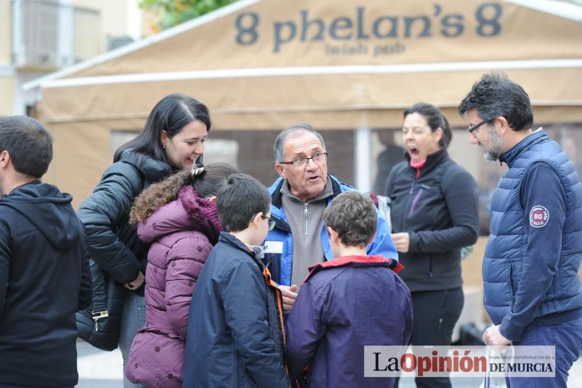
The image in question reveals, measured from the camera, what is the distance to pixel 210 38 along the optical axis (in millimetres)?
15164

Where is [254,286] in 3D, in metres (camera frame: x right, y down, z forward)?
(-0.14, 0.36, 5.63)

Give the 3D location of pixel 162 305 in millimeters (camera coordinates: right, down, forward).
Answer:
(-538, 467, 6113)

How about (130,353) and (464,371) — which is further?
(464,371)

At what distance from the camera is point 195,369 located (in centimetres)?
571

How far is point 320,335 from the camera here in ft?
19.2

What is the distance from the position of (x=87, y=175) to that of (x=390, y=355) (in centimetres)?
1013

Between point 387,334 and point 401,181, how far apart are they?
3.82m

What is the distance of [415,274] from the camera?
904cm

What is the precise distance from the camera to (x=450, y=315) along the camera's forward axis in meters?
8.97

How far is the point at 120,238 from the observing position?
669cm

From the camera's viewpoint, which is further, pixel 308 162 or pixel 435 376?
pixel 435 376

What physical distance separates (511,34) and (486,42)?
25 centimetres

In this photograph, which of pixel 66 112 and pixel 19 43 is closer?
pixel 66 112

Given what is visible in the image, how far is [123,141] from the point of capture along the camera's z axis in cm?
1591

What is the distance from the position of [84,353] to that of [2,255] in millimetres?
10015

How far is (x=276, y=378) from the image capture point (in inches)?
218

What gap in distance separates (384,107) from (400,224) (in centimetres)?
484

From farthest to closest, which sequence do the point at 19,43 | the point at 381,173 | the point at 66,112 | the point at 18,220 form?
the point at 19,43 → the point at 66,112 → the point at 381,173 → the point at 18,220

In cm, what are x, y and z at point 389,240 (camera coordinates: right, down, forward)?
(46, 22, 686)

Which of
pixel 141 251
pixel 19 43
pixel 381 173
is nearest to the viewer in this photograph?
pixel 141 251

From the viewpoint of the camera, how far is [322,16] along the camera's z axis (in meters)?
14.7

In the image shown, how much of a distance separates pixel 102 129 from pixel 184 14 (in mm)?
14021
